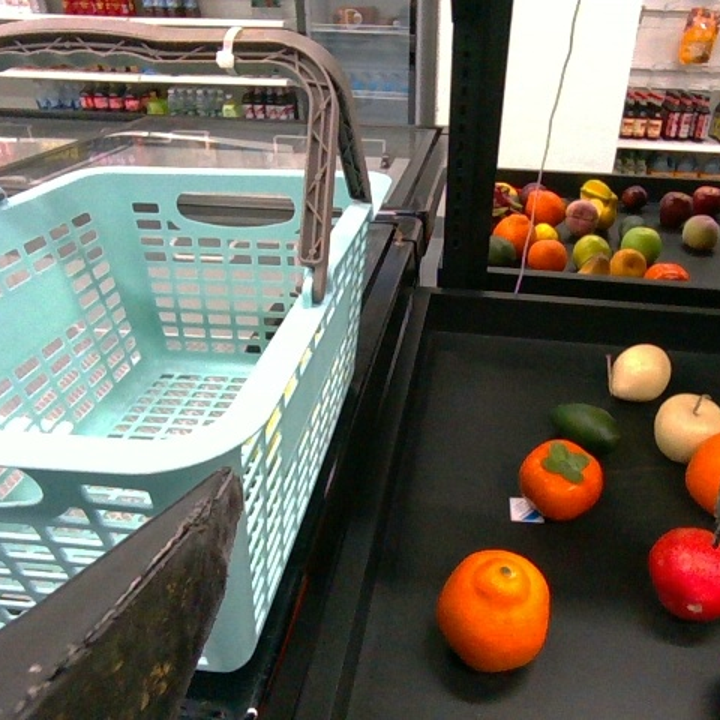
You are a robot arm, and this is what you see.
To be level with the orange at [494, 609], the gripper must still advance 8.8 in.
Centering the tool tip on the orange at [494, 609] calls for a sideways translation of 1.7 in right.
